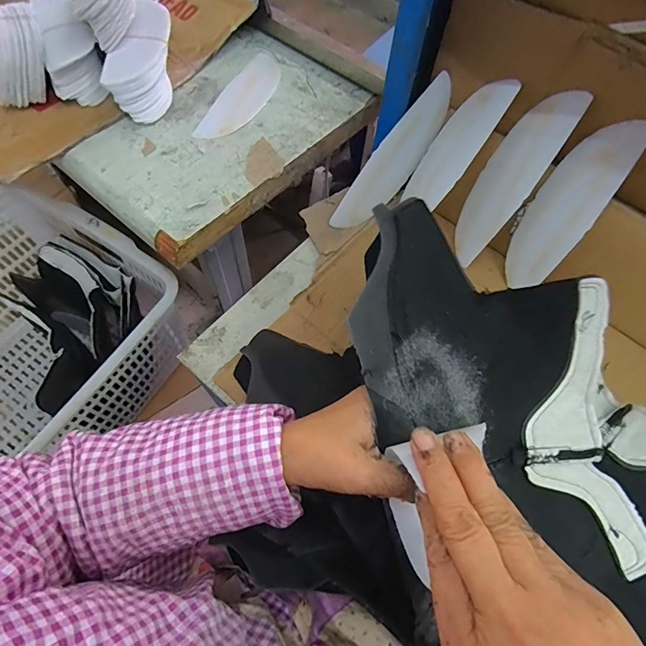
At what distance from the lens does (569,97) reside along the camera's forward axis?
414 millimetres

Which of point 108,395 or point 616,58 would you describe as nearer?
point 616,58

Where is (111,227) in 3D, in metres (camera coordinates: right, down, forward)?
(-0.355, -0.160, 0.671)

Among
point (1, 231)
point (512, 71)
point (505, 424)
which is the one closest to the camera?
point (505, 424)

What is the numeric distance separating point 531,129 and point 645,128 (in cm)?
10.5

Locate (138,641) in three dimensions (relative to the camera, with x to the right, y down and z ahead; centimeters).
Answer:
(-9.7, 16.8, 21.1)

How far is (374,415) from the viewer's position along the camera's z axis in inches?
10.27

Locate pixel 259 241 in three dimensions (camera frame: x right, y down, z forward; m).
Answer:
(-0.219, -0.283, 1.384)

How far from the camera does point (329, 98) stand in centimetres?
62.5

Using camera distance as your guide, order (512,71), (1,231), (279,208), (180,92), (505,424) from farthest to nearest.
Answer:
(279,208)
(1,231)
(180,92)
(512,71)
(505,424)

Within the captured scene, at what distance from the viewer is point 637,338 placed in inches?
20.19

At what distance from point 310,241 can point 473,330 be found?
13.21 inches

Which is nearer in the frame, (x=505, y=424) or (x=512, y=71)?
(x=505, y=424)

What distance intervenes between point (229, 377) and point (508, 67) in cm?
46.8

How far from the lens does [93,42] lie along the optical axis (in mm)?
565

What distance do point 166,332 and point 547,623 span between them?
2.188 feet

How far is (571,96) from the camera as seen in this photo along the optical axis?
412 mm

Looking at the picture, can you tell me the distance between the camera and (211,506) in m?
0.262

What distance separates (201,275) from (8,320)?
0.407 metres

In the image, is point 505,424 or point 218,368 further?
point 218,368

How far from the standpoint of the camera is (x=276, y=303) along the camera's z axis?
0.521m

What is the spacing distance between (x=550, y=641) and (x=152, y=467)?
231mm

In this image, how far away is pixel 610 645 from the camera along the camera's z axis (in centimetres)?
15.0
